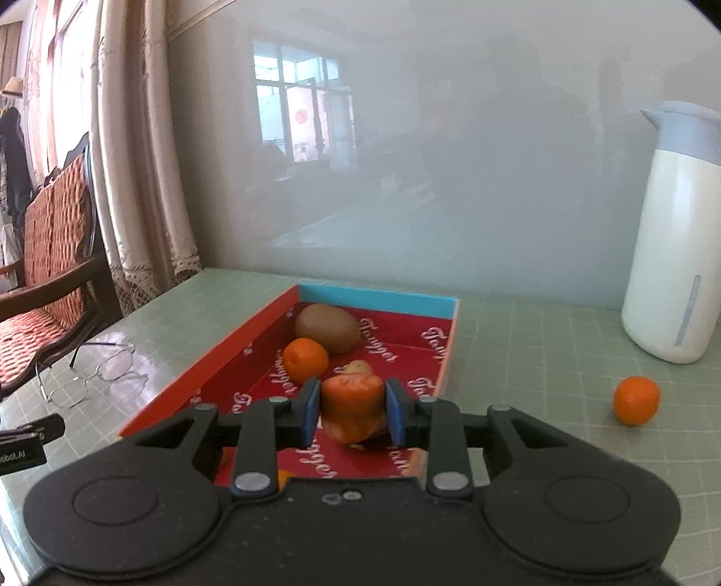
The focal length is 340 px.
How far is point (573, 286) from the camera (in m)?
0.373
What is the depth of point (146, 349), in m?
0.359
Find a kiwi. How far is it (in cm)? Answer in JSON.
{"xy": [328, 327], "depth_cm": 30.1}
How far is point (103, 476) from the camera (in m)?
0.048
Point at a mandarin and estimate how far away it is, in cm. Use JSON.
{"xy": [305, 359], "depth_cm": 27.1}
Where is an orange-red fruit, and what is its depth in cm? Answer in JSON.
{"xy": [351, 407], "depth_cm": 11.8}
